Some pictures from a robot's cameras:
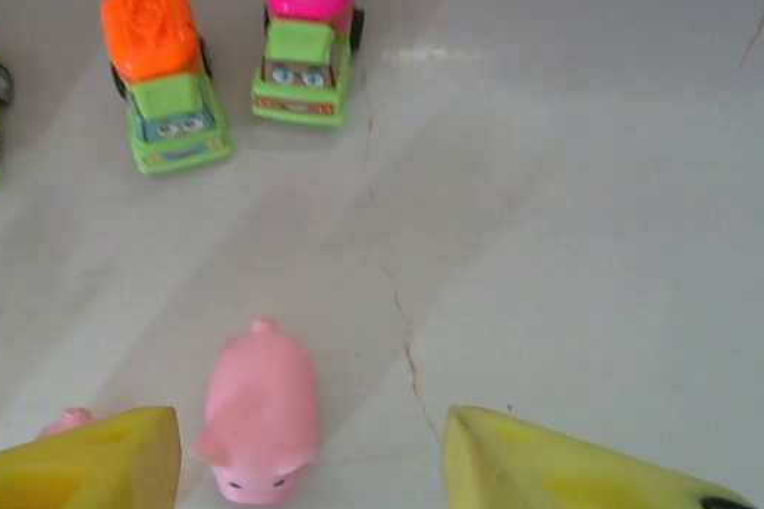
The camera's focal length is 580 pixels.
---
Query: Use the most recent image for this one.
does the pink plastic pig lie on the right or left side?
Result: left
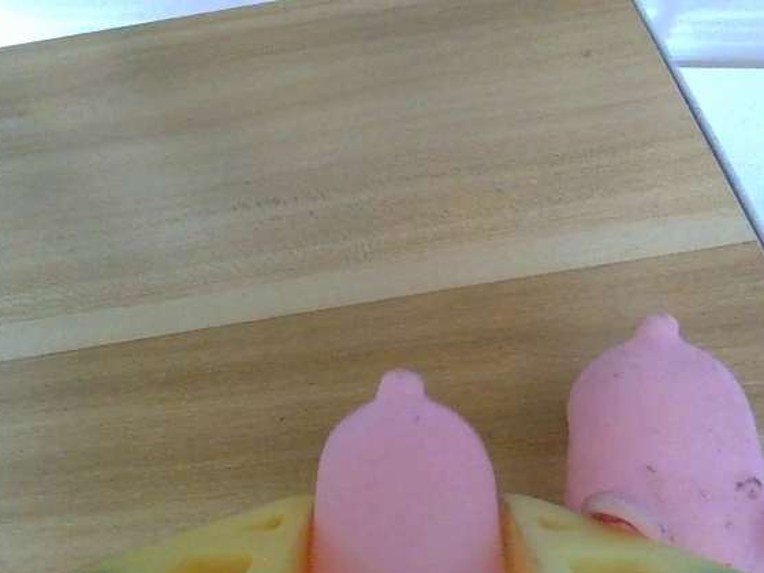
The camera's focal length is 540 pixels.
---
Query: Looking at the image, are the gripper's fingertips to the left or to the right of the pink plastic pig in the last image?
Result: left
